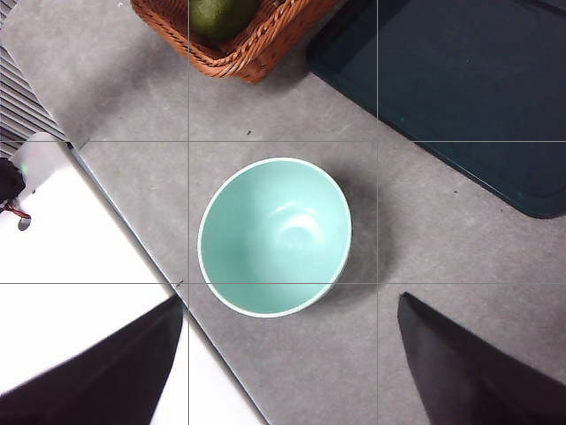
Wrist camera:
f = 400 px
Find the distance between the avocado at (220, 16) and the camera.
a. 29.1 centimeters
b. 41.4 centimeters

b

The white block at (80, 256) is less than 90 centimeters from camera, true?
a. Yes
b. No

a

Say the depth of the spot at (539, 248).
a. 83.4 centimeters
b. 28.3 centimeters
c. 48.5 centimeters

b

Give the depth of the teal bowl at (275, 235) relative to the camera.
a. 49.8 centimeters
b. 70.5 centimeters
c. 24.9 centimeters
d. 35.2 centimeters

d

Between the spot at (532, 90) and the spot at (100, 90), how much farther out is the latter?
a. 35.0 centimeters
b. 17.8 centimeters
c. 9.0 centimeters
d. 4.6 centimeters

b

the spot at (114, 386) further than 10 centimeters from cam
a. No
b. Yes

a

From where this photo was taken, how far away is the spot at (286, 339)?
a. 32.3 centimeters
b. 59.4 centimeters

a

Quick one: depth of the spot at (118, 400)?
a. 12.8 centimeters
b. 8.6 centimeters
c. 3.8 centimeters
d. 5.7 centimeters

b

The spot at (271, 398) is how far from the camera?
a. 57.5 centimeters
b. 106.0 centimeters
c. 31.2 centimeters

c

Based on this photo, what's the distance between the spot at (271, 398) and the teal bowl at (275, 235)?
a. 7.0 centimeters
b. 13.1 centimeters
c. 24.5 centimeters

b

